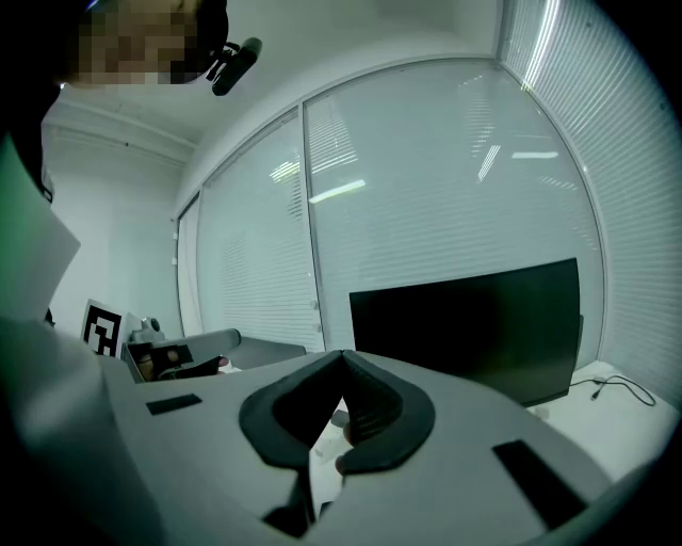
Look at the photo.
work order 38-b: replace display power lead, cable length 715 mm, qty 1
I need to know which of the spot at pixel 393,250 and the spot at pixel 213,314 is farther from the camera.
I think the spot at pixel 213,314.
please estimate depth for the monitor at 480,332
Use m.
Around 0.283 meters.
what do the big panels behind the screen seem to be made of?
glass, by the look of it
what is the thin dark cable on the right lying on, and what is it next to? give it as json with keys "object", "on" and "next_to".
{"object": "dark cable", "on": "white surface", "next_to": "black screen"}
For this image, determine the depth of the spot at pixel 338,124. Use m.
Looks like 0.639 meters.
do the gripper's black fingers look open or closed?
tips together, looks closed
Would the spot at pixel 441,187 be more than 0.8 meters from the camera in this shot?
no
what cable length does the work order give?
the work order gives a cable length of 715 mm.
